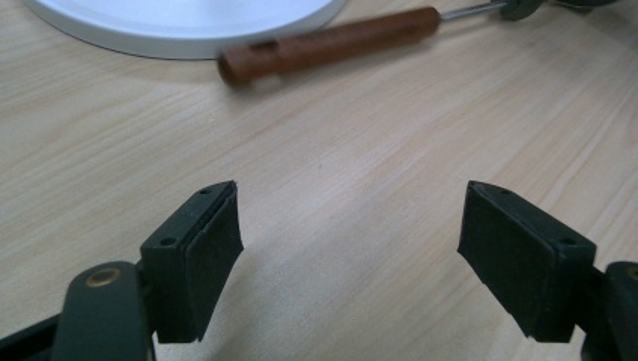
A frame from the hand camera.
> Would you mind estimating how wide the wooden handle is in m? Leave out the unit.
0.017
